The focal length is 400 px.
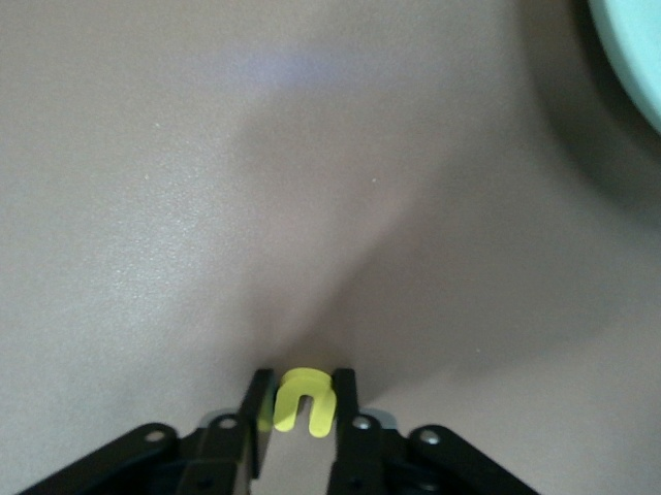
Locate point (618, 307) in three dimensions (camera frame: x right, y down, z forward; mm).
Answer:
(110, 23, 153)

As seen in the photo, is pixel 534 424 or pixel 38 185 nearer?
pixel 38 185

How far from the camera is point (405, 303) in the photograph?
152 mm

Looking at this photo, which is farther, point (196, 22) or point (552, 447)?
point (552, 447)

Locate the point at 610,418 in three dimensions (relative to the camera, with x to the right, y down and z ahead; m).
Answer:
(0.114, 0.070, 0.163)

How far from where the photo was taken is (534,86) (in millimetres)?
136

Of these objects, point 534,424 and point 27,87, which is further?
point 534,424

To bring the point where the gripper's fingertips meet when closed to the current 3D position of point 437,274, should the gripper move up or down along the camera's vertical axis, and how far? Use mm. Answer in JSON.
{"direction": "up", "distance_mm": 50}

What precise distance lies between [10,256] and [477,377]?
0.602ft

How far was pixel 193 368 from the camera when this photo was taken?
156mm

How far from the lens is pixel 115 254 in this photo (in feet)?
0.480

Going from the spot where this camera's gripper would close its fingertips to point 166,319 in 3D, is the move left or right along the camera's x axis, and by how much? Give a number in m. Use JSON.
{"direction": "left", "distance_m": 0.052}

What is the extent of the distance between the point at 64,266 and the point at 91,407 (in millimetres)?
58

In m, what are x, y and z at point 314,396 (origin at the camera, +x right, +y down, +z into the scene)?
(-0.007, 0.055, 0.148)

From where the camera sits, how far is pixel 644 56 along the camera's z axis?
11.1 centimetres

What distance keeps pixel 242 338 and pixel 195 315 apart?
0.065 feet

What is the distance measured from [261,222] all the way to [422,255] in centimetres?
6.0

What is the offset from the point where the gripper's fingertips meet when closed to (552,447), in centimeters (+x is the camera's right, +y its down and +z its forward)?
(10.2, 2.3, 0.1)

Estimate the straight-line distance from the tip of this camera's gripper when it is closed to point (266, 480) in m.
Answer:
0.041

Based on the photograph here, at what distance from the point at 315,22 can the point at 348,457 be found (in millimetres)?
132

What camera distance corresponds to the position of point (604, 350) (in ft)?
0.514

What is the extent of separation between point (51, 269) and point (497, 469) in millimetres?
160

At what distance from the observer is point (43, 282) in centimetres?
14.8

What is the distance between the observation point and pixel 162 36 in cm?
13.2

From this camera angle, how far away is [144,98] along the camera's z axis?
13.6 centimetres
